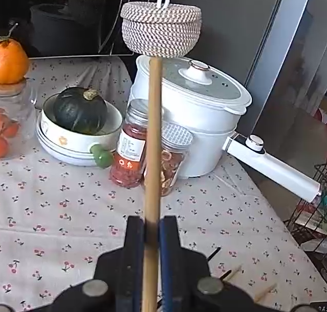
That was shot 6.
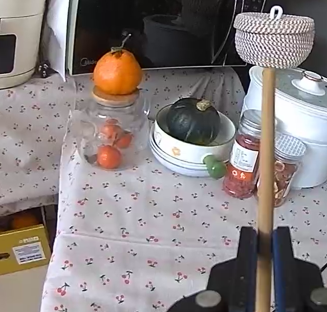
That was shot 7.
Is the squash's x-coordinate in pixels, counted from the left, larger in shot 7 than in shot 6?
yes
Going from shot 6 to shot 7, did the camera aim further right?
no
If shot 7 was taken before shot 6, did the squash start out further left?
no
